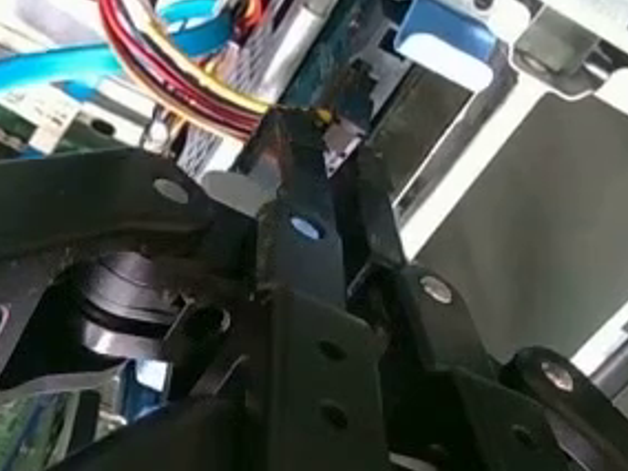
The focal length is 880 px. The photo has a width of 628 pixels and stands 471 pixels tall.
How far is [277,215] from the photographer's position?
124 millimetres

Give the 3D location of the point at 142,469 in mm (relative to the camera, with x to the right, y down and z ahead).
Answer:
(-15, 20, 74)

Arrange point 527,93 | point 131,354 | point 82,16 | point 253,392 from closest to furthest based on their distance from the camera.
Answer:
point 253,392 → point 131,354 → point 527,93 → point 82,16

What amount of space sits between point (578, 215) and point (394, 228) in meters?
0.107

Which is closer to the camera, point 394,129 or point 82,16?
point 394,129

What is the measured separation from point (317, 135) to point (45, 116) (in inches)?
5.53

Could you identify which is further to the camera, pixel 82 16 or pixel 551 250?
pixel 82 16

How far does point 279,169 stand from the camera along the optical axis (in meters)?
0.136

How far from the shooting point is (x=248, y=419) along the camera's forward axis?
0.273ft

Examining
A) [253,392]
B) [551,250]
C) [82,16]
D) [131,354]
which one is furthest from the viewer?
[82,16]

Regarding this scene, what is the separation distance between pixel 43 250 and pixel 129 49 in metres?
0.077

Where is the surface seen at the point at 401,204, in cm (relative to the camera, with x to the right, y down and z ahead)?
(1.7, -0.6, 17.2)

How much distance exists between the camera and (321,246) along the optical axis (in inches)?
4.75

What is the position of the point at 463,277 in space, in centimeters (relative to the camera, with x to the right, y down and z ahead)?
(4.7, 1.3, 28.0)

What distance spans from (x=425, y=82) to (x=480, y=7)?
0.72 inches

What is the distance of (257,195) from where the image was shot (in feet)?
0.435

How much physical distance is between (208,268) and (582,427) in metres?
0.051

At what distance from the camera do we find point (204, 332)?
10.8 centimetres

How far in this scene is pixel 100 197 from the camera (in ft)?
0.339

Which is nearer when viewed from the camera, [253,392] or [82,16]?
[253,392]

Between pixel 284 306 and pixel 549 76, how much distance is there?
0.279 feet

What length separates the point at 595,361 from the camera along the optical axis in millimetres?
175

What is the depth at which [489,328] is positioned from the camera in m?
0.256
